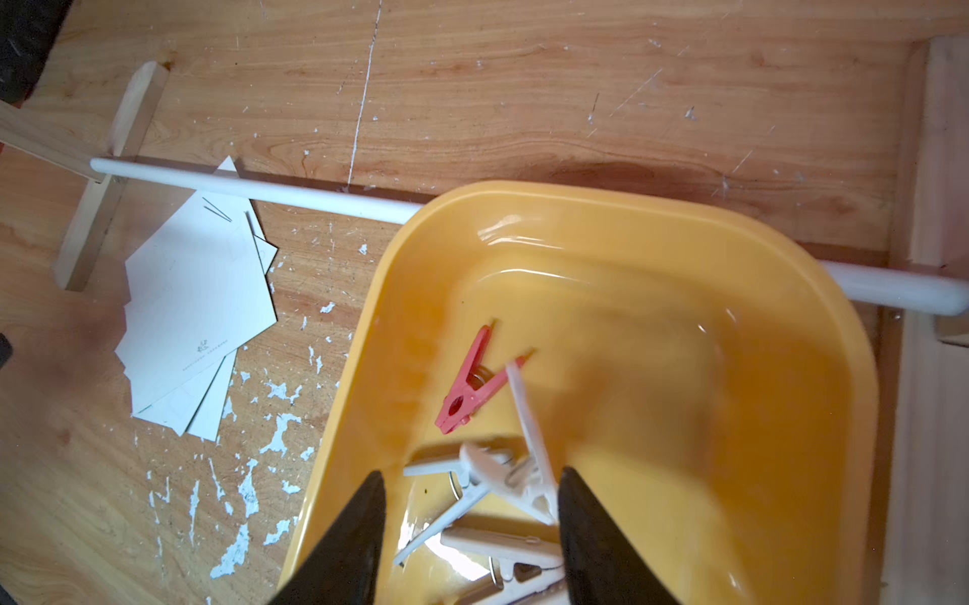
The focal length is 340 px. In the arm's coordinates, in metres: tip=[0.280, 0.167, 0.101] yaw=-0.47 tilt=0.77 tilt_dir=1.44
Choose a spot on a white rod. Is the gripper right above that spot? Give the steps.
White rod: pixel (375, 208)
Going straight down, the gripper lands at: (526, 444)
Gap right in the picture ≈ -0.086 m
Gap up in the picture ≈ 0.126 m
Picture right, in the arm's axes = (cos(yaw), sin(yaw)) = (cos(-0.47), sin(-0.47)) = (0.892, -0.453)
Picture up, in the arm's axes = (-sin(yaw), cos(yaw)) = (0.453, 0.892)
Move = gap right × picture right + gap up × picture up = -0.086 × (0.892, -0.453) + 0.126 × (0.453, 0.892) = (-0.020, 0.151) m
Target = tip + move = (0.280, 0.167) + (-0.020, 0.151) = (0.260, 0.318) m
Length of the move = √((-0.020)² + 0.151²) = 0.152 m
Lined up (within 0.02 m)? 0.152 ≥ 0.02, so no
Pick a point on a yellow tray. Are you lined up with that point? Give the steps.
Yellow tray: pixel (698, 372)
Going straight down, the gripper lands at: (526, 444)
Gap right in the picture ≈ 0.081 m
Gap up in the picture ≈ 0.033 m
Picture right, in the arm's axes = (cos(yaw), sin(yaw)) = (cos(-0.47), sin(-0.47)) = (0.892, -0.453)
Picture up, in the arm's axes = (-sin(yaw), cos(yaw)) = (0.453, 0.892)
Move = gap right × picture right + gap up × picture up = 0.081 × (0.892, -0.453) + 0.033 × (0.453, 0.892) = (0.087, -0.007) m
Target = tip + move = (0.280, 0.167) + (0.087, -0.007) = (0.367, 0.160) m
Length of the move = √(0.087² + (-0.007)²) = 0.087 m
Lined up (within 0.02 m)? 0.087 ≥ 0.02, so no
